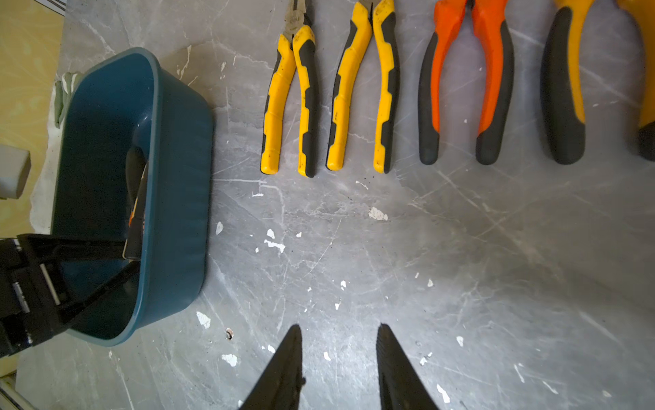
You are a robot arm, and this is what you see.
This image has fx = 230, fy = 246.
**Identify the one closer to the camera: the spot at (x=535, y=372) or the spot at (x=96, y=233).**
the spot at (x=535, y=372)

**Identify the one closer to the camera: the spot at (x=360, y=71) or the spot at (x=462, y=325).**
the spot at (x=462, y=325)

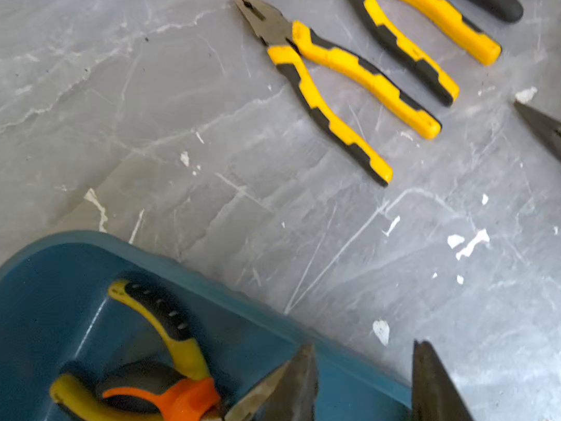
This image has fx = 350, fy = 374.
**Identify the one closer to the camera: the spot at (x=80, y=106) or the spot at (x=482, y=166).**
the spot at (x=482, y=166)

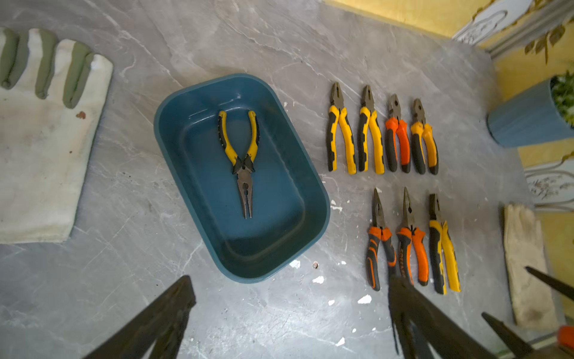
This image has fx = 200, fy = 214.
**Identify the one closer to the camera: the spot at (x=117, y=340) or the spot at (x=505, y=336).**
the spot at (x=117, y=340)

